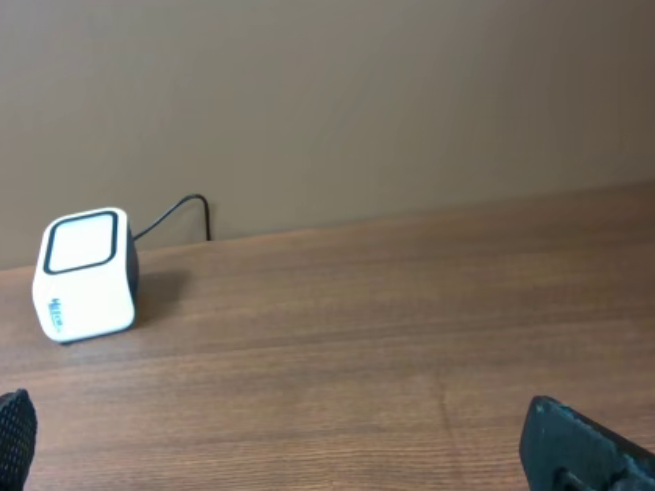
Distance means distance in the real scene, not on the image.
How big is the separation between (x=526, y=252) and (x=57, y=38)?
0.546m

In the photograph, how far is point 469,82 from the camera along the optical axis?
0.575m

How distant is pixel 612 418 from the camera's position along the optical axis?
330 mm

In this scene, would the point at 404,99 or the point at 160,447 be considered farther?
the point at 404,99

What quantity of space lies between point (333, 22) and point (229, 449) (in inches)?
16.91

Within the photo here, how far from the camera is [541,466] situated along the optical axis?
93 mm

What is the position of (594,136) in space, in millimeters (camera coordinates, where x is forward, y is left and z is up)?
(614, -308, 126)

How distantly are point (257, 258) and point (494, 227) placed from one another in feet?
0.882

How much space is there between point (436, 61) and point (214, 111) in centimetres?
25.3

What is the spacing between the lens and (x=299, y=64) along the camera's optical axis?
0.554 meters

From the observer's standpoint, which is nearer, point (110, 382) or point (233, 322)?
point (110, 382)

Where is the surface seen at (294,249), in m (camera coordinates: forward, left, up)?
(0.589, 0.039, -0.004)

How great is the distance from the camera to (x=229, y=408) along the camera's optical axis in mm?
368

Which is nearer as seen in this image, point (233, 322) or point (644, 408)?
point (644, 408)

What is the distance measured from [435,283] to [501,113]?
0.233 m

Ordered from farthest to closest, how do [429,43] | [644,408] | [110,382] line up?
[429,43]
[110,382]
[644,408]

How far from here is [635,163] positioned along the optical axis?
633 millimetres

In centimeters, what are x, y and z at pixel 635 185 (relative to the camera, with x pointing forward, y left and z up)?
(63.9, -36.6, 7.3)

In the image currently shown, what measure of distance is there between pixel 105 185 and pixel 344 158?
29.7 centimetres

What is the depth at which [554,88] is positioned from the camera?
0.584 m

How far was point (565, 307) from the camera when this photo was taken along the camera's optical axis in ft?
1.434

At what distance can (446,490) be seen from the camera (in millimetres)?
295

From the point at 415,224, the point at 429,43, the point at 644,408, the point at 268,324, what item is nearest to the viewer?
the point at 644,408
